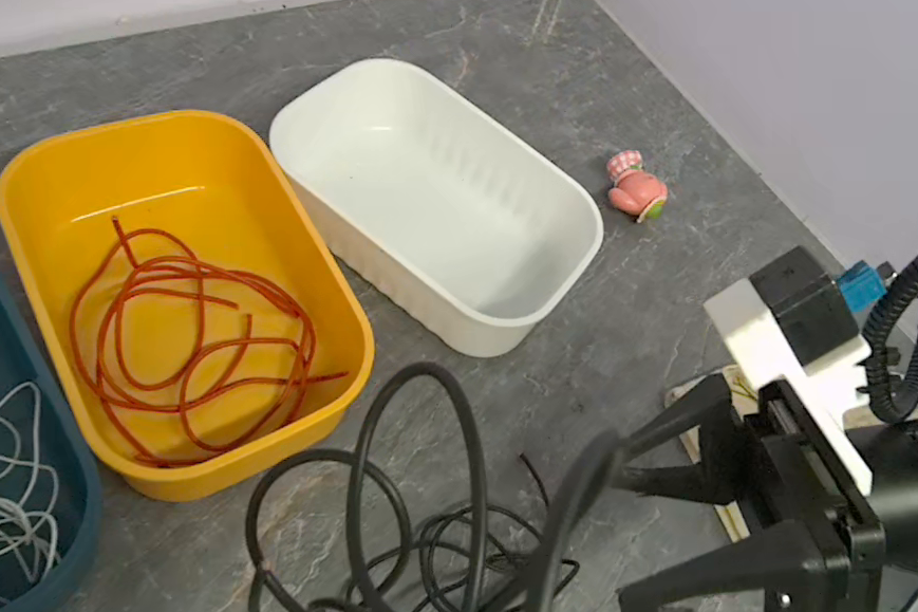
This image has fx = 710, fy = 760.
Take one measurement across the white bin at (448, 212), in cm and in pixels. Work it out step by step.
Physical size ≈ 24.9 cm
Opposite edges: (302, 95), (558, 300)
Size in pixels = √((558 − 302)² + (300 − 95)²) = 328 px
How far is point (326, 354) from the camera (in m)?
0.49
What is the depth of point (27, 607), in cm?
32.0
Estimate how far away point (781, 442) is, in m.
0.31
